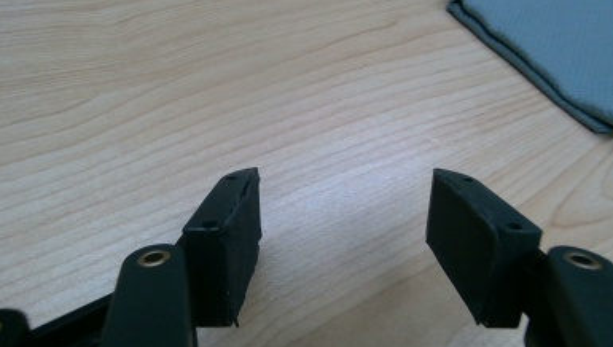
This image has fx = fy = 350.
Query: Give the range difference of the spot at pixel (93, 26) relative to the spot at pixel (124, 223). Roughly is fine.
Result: 5 cm.
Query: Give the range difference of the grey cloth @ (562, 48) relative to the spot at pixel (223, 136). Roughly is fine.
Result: 5 cm.
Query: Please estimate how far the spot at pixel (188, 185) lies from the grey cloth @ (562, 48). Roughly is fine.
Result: 21 cm.
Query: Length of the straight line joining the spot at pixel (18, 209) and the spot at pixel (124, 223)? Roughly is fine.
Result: 4 cm.
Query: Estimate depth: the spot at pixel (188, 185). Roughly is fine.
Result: 13 cm.
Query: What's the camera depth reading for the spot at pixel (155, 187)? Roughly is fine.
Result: 12 cm.
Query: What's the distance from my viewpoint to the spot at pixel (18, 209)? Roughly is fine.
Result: 12 cm.
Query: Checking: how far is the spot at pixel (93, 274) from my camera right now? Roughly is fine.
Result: 11 cm.
